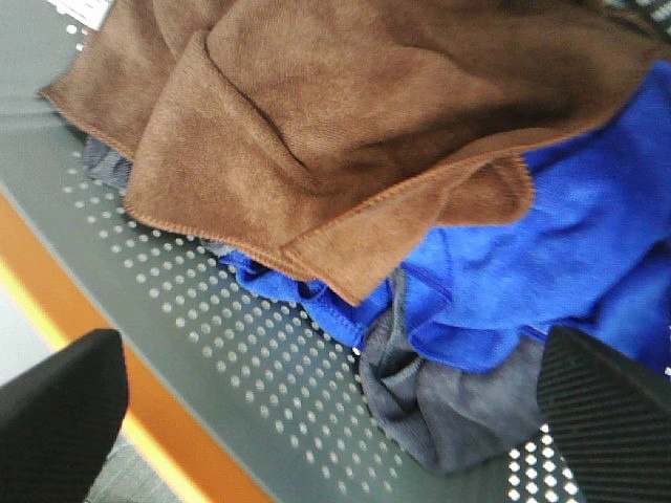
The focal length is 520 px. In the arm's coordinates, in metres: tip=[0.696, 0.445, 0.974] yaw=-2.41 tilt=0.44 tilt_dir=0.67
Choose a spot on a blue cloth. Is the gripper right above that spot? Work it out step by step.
Blue cloth: pixel (587, 231)
Where the gripper would land: (465, 200)
Gap right in the image ≈ 0.056 m
Gap up in the image ≈ -0.008 m
Image right, in the arm's axes = (cos(yaw), sin(yaw)) = (cos(-2.41), sin(-2.41)) = (-0.744, -0.668)
Image up, in the arm's axes = (-sin(yaw), cos(yaw)) = (0.668, -0.744)
Move = gap right * image right + gap up * image up = 0.056 * (-0.744, -0.668) + (-0.008) * (0.668, -0.744) = (-0.047, -0.031) m
New position = tip + move = (0.696, 0.445) + (-0.047, -0.031) = (0.649, 0.414) m
Distance to move = sqrt((-0.047)^2 + (-0.031)^2) = 0.056 m
Lined up (within 0.02 m)? 0.056 >= 0.02, so no
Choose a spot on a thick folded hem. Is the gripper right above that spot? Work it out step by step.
Thick folded hem: pixel (440, 189)
Where the gripper would land: (465, 200)
Gap right in the image ≈ -0.008 m
Gap up in the image ≈ 0.011 m
Image right, in the arm's axes = (cos(yaw), sin(yaw)) = (cos(-2.41), sin(-2.41)) = (-0.744, -0.668)
Image up, in the arm's axes = (-sin(yaw), cos(yaw)) = (0.668, -0.744)
Move = gap right * image right + gap up * image up = -0.008 * (-0.744, -0.668) + 0.011 * (0.668, -0.744) = (0.013, -0.003) m
New position = tip + move = (0.696, 0.445) + (0.013, -0.003) = (0.709, 0.442) m
Distance to move = sqrt(0.013^2 + (-0.003)^2) = 0.013 m
Lined up (within 0.02 m)? 0.013 < 0.02, so yes
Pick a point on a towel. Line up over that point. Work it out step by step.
Towel: pixel (346, 114)
Where the gripper would land: (465, 200)
Gap right in the image ≈ -0.055 m
Gap up in the image ≈ 0.040 m
Image right, in the arm's axes = (cos(yaw), sin(yaw)) = (cos(-2.41), sin(-2.41)) = (-0.744, -0.668)
Image up, in the arm's axes = (-sin(yaw), cos(yaw)) = (0.668, -0.744)
Move = gap right * image right + gap up * image up = -0.055 * (-0.744, -0.668) + 0.040 * (0.668, -0.744) = (0.068, 0.007) m
New position = tip + move = (0.696, 0.445) + (0.068, 0.007) = (0.764, 0.452) m
Distance to move = sqrt(0.068^2 + 0.007^2) = 0.068 m
Already lined up (within 0.02 m)? 0.068 >= 0.02, so no
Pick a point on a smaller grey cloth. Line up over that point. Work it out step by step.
Smaller grey cloth: pixel (440, 409)
Where the gripper would land: (465, 200)
Gap right in the image ≈ 0.001 m
Gap up in the image ≈ -0.119 m
Image right, in the arm's axes = (cos(yaw), sin(yaw)) = (cos(-2.41), sin(-2.41)) = (-0.744, -0.668)
Image up, in the arm's axes = (-sin(yaw), cos(yaw)) = (0.668, -0.744)
Move = gap right * image right + gap up * image up = 0.001 * (-0.744, -0.668) + (-0.119) * (0.668, -0.744) = (-0.080, 0.088) m
New position = tip + move = (0.696, 0.445) + (-0.080, 0.088) = (0.616, 0.533) m
Distance to move = sqrt((-0.080)^2 + 0.088^2) = 0.119 m
Already lined up (within 0.02 m)? 0.119 >= 0.02, so no
